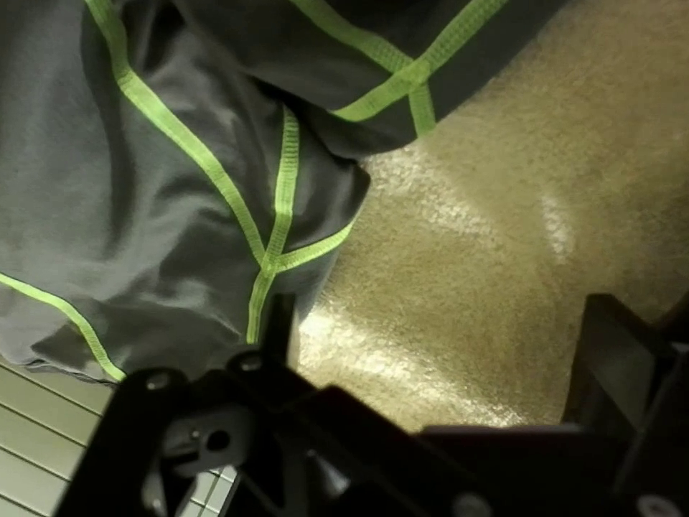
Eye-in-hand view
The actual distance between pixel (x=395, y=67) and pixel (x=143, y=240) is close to twelve centimetres.
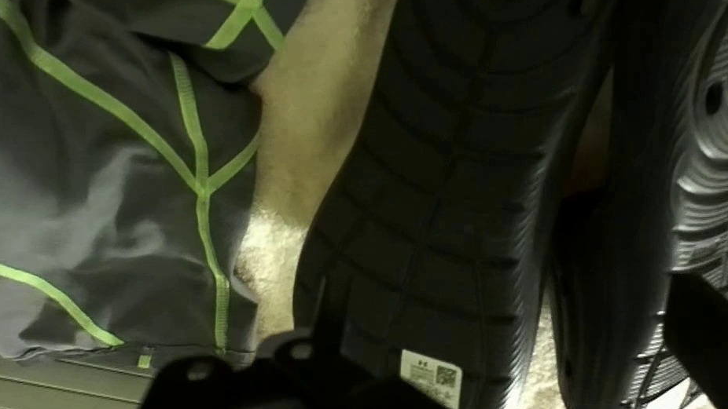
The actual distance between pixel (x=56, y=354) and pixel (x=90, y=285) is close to seven centimetres.
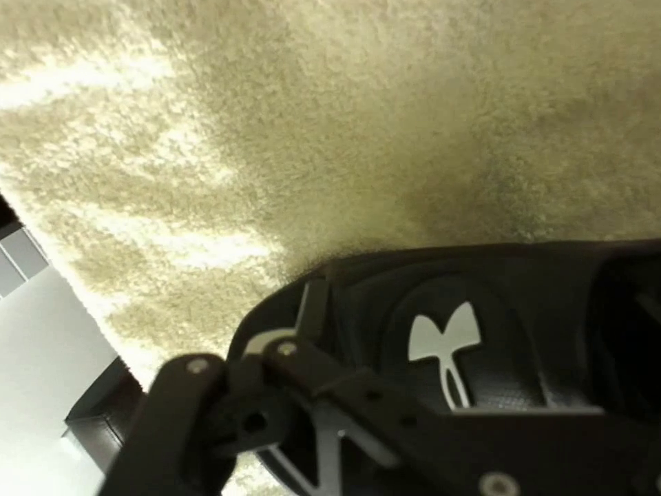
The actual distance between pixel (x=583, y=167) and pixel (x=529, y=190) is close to two centimetres.
